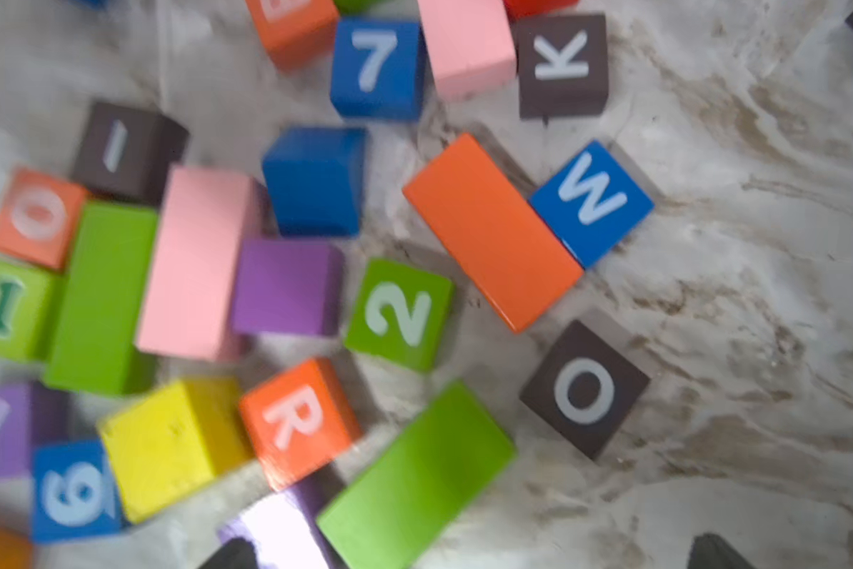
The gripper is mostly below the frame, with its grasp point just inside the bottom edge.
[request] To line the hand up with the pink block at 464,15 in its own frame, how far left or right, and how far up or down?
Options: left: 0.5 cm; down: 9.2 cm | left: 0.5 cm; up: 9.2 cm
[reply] left: 0.5 cm; up: 9.2 cm
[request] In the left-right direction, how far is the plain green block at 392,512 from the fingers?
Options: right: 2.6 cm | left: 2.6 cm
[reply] left: 2.6 cm
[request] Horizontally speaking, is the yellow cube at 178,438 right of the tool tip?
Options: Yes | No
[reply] No
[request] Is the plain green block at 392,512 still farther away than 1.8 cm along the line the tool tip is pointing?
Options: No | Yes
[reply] Yes
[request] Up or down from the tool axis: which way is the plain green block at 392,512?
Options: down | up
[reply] down
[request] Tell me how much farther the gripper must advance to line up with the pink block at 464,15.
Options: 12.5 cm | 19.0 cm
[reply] 12.5 cm
